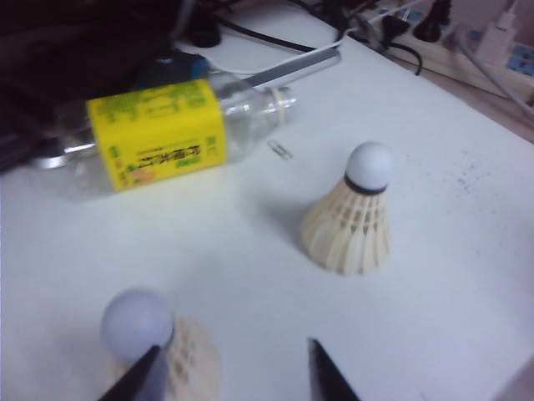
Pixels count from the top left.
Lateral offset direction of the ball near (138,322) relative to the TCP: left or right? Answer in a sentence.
In the photo, the ball near (138,322) is found to the left of the gripper.
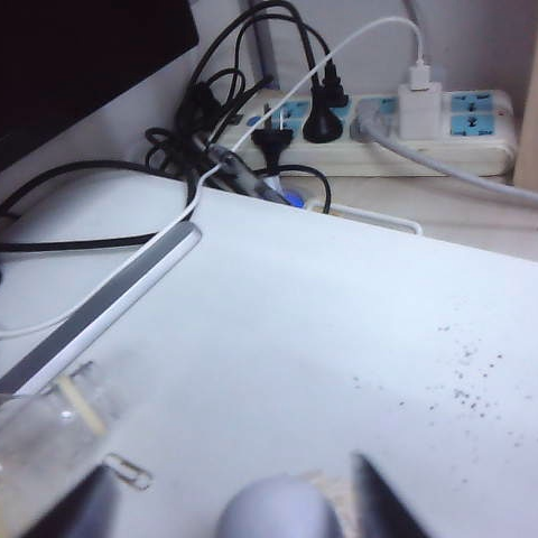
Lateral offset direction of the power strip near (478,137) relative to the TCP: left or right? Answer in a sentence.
In the photo, the power strip near (478,137) is found to the right of the gripper.
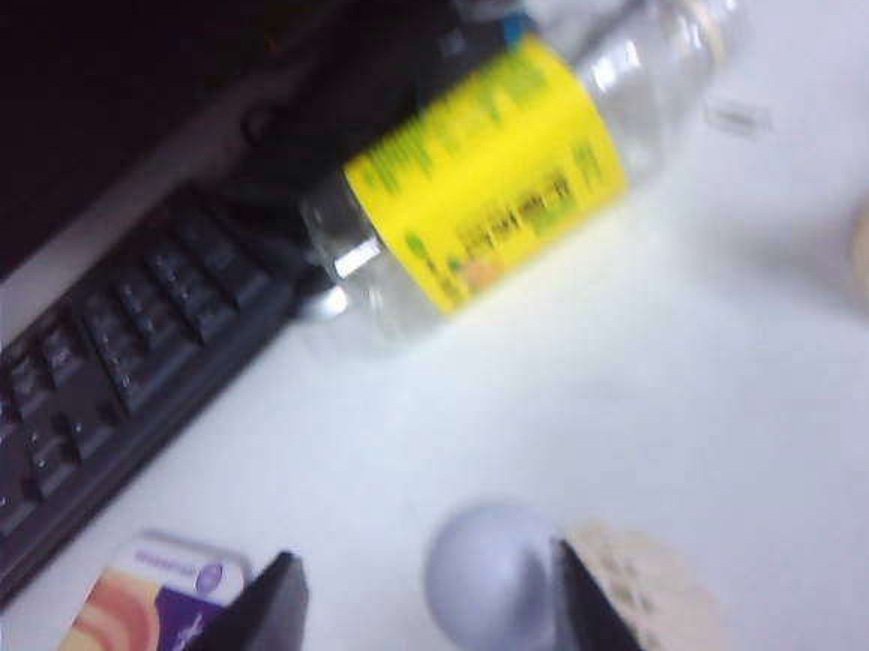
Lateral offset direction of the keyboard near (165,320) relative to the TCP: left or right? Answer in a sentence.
In the photo, the keyboard near (165,320) is found to the left of the gripper.
